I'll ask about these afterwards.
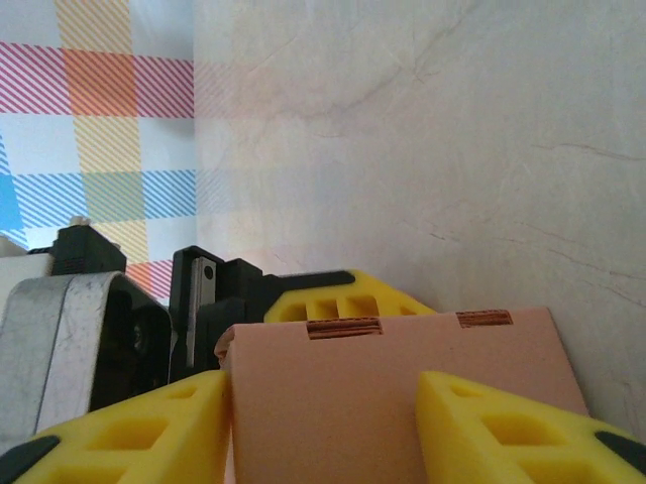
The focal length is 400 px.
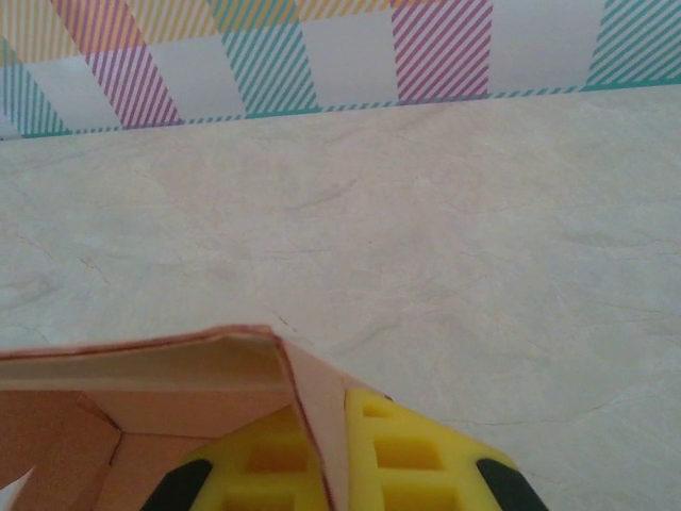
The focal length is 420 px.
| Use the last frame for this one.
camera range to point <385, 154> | 356 mm |
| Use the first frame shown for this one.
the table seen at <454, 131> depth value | 153 mm |
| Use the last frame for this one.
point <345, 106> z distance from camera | 451 mm |
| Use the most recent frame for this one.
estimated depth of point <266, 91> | 456 mm |
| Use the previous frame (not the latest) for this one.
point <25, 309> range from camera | 85 mm |
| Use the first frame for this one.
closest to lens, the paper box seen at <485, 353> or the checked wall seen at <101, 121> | The paper box |
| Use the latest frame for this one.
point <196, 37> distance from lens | 429 mm |
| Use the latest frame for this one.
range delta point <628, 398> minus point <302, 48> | -229 mm |
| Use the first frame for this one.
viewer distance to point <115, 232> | 672 mm |
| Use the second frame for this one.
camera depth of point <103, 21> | 436 mm |
